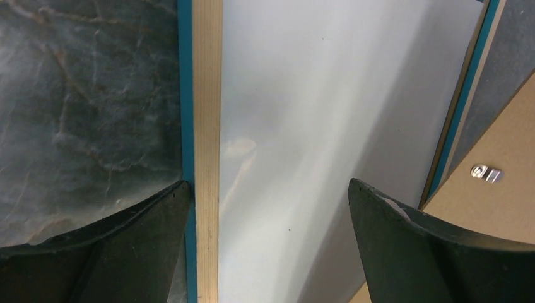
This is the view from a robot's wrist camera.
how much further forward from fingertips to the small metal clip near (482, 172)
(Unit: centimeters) That'd be 1.5 centimeters.
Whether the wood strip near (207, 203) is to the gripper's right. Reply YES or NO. NO
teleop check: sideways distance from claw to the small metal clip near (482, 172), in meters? It comes to 0.132 meters right.
